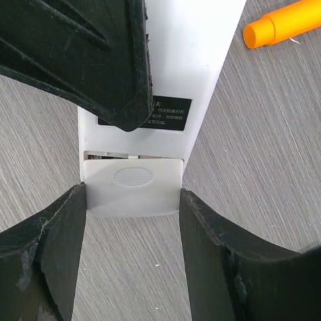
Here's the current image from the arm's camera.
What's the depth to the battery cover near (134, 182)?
14.4 cm.
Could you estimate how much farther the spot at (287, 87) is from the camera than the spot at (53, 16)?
26.3 cm.
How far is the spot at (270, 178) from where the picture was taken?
34.1 cm.
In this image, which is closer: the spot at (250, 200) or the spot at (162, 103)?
The spot at (162, 103).
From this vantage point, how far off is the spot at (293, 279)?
4.6 cm.
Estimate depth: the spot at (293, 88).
34.0 cm.
